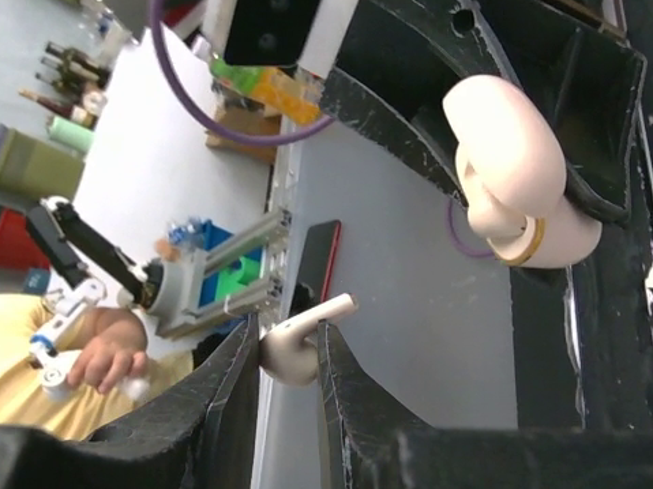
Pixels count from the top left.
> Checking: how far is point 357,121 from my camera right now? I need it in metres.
~0.225 m
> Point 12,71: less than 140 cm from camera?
no
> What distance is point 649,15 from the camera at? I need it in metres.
~0.474 m
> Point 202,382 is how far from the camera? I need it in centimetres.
~9.7 cm
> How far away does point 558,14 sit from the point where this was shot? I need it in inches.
~7.6 in
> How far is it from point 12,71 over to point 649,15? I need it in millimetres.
~2720 mm
